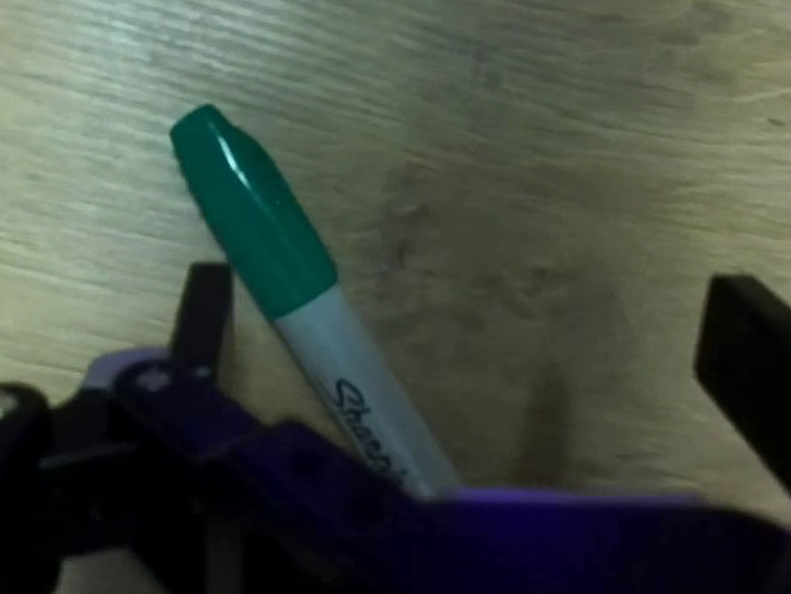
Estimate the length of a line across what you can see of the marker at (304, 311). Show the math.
Actual size ≈ 1.7 cm
Edge pixels: (276, 328), (340, 290)
Size in pixels = √((340 - 276)² + (328 - 290)²) = 74 px
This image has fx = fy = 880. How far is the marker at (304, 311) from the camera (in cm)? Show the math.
Distance = focal length × actual size / size in pixels = 880 × 1.7 / 74 = 20.2 cm
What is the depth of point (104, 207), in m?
0.220
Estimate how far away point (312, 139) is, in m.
0.221
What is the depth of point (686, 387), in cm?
22.7
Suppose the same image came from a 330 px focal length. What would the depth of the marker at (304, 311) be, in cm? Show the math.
Distance = focal length × actual size / size in pixels = 330 × 1.7 / 74 = 7.6 cm
